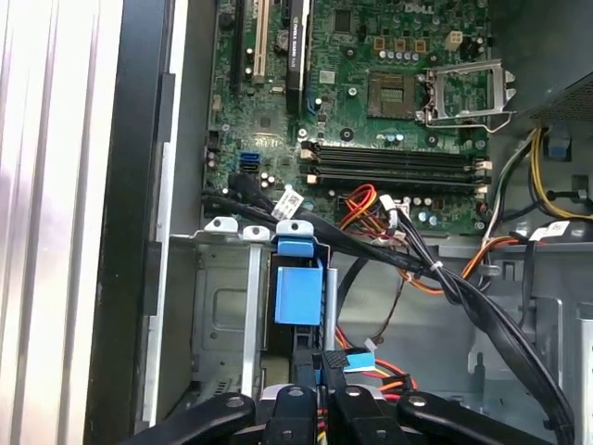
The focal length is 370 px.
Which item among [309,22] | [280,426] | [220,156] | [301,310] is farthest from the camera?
[220,156]

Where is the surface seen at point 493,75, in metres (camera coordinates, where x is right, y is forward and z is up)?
(0.168, 0.306, 0.127)

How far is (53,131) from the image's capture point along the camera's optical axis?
0.334 meters

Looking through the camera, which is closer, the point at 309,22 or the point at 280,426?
the point at 280,426

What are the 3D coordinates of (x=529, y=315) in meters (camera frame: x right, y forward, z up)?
(0.165, 0.255, -0.062)

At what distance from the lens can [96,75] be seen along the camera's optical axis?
1.112ft

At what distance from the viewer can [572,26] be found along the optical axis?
24.0 cm

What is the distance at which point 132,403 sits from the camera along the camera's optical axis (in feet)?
0.495

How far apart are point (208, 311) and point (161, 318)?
0.539 feet

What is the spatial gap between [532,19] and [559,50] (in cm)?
4.9

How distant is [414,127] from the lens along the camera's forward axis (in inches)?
12.70

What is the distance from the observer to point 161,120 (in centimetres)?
16.3

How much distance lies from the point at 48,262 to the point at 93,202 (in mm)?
66

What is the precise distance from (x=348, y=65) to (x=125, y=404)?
303 mm

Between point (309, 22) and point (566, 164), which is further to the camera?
point (566, 164)

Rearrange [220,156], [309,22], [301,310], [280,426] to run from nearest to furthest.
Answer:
[280,426]
[301,310]
[309,22]
[220,156]

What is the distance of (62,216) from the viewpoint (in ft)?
1.081

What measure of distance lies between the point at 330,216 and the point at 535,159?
0.175 meters

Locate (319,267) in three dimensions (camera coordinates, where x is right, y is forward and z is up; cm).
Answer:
(1.2, 17.5, -1.9)

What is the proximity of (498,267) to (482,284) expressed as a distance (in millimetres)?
19

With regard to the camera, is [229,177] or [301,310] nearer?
[301,310]

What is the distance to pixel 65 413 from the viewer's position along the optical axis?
0.317 meters

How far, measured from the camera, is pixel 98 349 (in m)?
0.150
